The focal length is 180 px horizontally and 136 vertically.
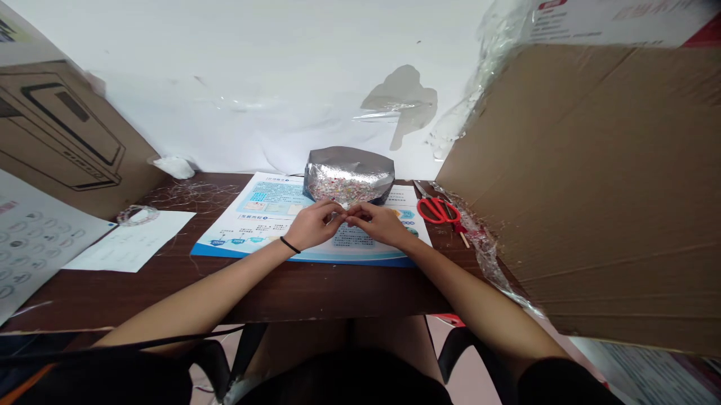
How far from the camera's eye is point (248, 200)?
1.312ft

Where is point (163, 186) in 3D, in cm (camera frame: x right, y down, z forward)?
(-44.7, -5.1, 41.3)

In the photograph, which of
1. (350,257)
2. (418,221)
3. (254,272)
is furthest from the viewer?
(418,221)

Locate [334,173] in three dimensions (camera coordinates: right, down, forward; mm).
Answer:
(-63, -105, 472)

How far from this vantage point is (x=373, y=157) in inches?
17.27

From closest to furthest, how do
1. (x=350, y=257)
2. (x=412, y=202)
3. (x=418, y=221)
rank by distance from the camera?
(x=350, y=257) → (x=418, y=221) → (x=412, y=202)

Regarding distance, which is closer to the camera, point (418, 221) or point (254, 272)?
point (254, 272)

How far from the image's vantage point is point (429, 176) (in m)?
0.52

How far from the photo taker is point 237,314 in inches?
9.88

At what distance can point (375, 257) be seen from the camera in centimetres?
31.0

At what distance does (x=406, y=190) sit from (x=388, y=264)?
26.6cm

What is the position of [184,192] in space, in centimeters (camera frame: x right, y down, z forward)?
(-39.2, -3.3, 40.5)

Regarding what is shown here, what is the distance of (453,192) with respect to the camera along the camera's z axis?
457 mm

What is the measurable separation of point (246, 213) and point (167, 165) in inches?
9.54

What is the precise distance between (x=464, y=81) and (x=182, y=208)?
2.041ft

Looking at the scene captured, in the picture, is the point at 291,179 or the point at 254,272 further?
the point at 291,179

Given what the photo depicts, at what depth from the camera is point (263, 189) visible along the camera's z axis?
16.99 inches

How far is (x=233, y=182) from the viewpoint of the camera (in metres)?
0.44

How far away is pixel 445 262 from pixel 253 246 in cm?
31.7

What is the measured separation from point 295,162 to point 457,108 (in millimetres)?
369

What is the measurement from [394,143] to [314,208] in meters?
0.28

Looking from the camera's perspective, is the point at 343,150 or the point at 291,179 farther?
the point at 291,179

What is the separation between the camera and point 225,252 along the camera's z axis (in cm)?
31.0
